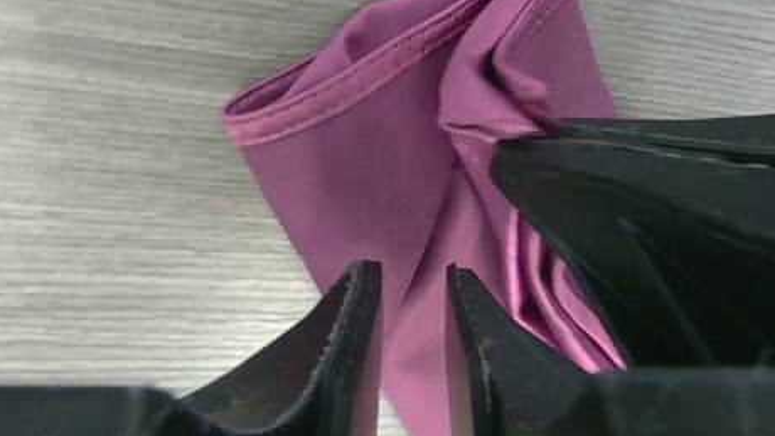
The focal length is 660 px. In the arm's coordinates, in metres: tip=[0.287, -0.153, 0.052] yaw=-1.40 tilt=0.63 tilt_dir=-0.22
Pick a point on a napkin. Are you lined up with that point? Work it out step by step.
Napkin: pixel (366, 132)
Where the gripper would land if it went straight down: (385, 244)
Gap right in the picture ≈ -0.005 m
Gap up in the picture ≈ 0.030 m
Picture right, in the arm's axes = (cos(yaw), sin(yaw)) = (cos(-1.40), sin(-1.40)) = (0.170, -0.985)
Picture up, in the arm's axes = (-sin(yaw), cos(yaw)) = (0.985, 0.170)
Move = gap right × picture right + gap up × picture up = -0.005 × (0.170, -0.985) + 0.030 × (0.985, 0.170) = (0.029, 0.010) m
Goal = tip + move = (0.287, -0.153) + (0.029, 0.010) = (0.316, -0.143) m
Distance to move = √(0.029² + 0.010²) = 0.031 m
Lined up (within 0.02 m)? 0.031 ≥ 0.02, so no
